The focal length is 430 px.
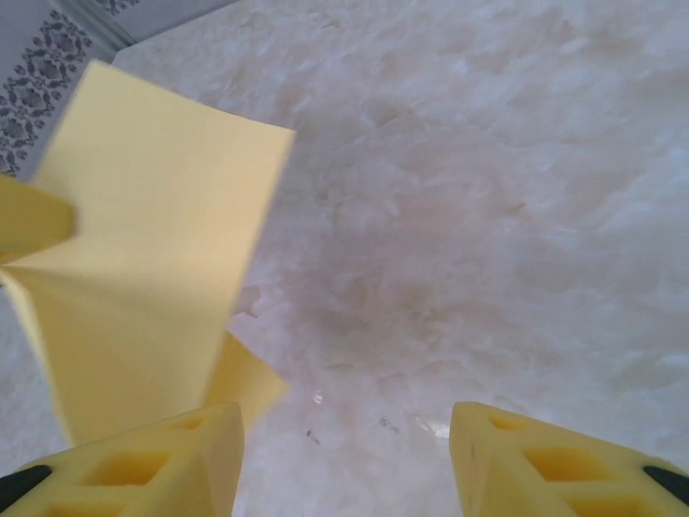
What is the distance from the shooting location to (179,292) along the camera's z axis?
0.166 metres

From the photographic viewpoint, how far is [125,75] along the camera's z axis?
17.5 centimetres

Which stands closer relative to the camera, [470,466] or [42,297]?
[470,466]

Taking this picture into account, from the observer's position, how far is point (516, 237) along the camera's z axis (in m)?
0.258

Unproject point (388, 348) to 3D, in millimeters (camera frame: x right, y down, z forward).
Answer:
(27, 54, 270)

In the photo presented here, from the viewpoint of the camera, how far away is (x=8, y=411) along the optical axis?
1.482ft

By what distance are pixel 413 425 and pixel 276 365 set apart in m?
0.111

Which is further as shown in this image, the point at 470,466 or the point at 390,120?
the point at 390,120

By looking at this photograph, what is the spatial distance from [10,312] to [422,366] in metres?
0.559

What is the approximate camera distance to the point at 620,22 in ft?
0.926

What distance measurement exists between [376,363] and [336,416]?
4.2cm

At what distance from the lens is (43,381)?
442 mm

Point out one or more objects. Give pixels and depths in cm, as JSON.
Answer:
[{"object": "folded paper", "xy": [152, 270], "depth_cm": 16.5}]

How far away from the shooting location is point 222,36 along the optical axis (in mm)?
562

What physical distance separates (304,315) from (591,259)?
189 millimetres

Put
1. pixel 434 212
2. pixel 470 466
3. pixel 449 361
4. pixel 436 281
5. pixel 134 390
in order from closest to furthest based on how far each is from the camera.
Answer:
pixel 470 466 < pixel 134 390 < pixel 449 361 < pixel 436 281 < pixel 434 212

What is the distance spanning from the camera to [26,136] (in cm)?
64.8

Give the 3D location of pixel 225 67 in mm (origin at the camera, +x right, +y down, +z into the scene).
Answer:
(-148, -242, 521)
